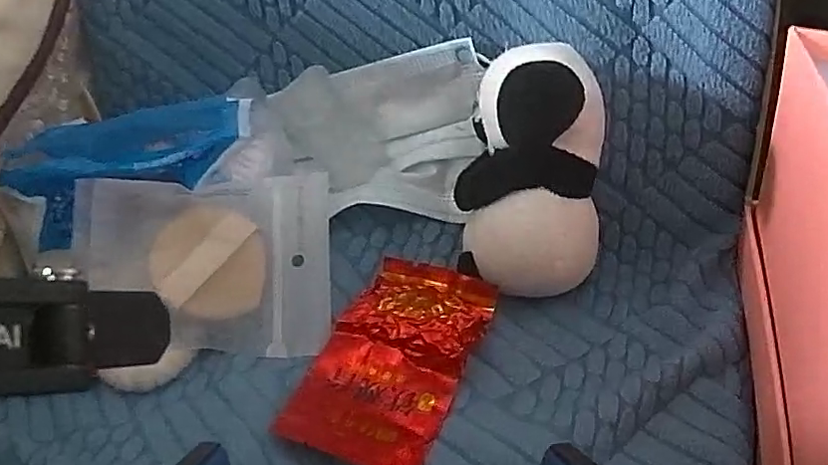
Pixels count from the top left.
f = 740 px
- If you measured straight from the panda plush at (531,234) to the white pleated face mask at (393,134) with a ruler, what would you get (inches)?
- 4.5 in
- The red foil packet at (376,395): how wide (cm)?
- 5.7 cm
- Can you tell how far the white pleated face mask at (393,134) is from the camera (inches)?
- 15.0 in
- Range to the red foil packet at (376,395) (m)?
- 0.286 m
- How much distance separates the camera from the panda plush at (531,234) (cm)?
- 29.7 cm
